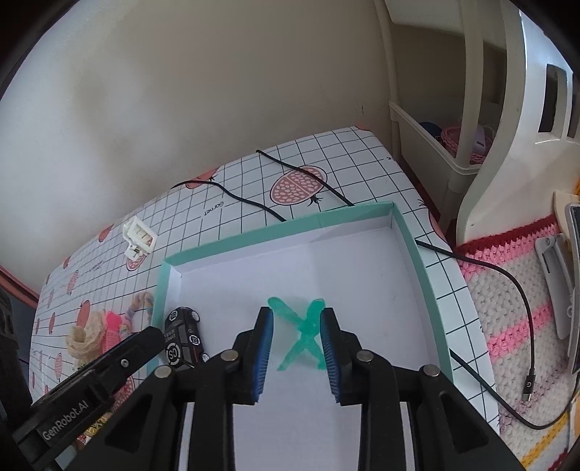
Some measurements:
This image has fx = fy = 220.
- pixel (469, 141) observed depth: 0.156 meters
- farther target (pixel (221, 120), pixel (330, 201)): pixel (221, 120)
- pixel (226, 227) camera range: 0.251 meters
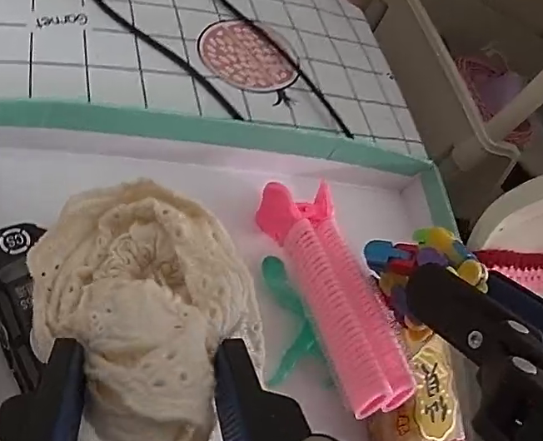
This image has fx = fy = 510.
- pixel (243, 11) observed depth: 0.322 meters
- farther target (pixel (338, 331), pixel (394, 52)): pixel (394, 52)
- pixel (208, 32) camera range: 0.296 meters
